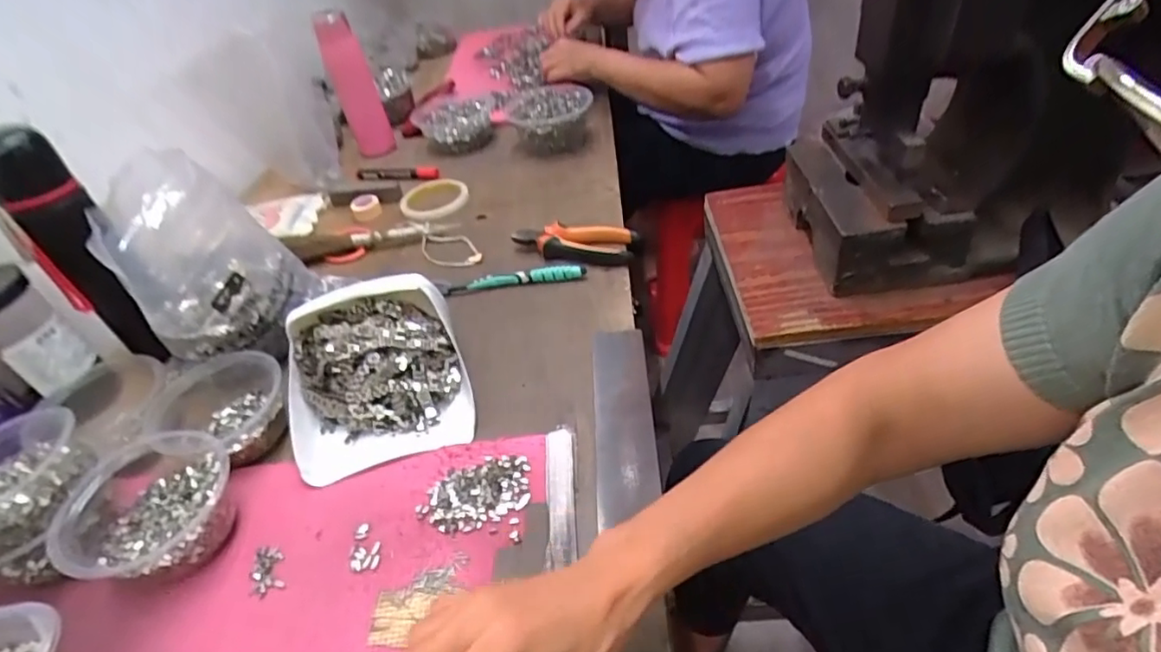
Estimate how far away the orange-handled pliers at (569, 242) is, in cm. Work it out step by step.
Edge pixels: (511, 235), (639, 248)
Actual size across the line of sight ~ 15.3 cm
Size in pixels = sqrt((639 - 511)**2 + (248 - 235)**2) = 129 px
Focal length ~ 600 px
Depth = focal length * actual size / size in pixels = 600 * 15.3 / 129 = 71.2 cm
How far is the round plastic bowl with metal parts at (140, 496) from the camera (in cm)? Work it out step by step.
Edge pixels: (52, 521), (235, 521)
Actual size across the line of sight ~ 14.0 cm
Size in pixels = 235 - 52 = 183 px
Depth = focal length * actual size / size in pixels = 600 * 14.0 / 183 = 45.9 cm
